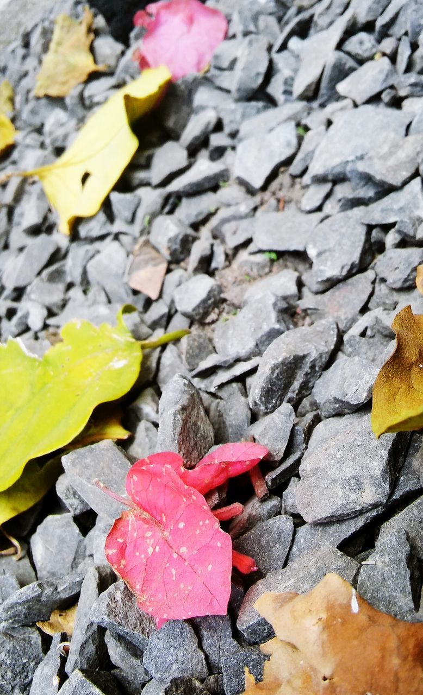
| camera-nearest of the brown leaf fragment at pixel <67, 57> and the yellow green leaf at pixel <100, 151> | the yellow green leaf |
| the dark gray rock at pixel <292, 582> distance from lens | 21.3 cm |
